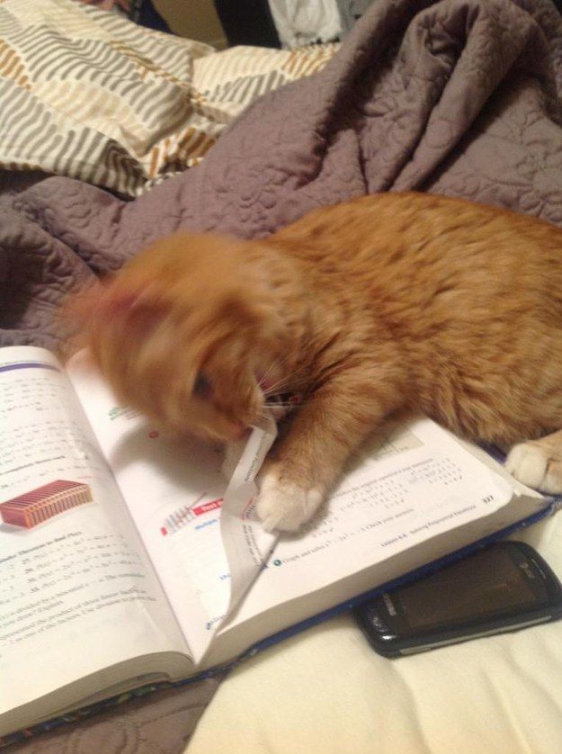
object length the phone screen seen at 469,590 = 70 millimeters
the phone screen seen at 469,590 depth value = 354 millimeters
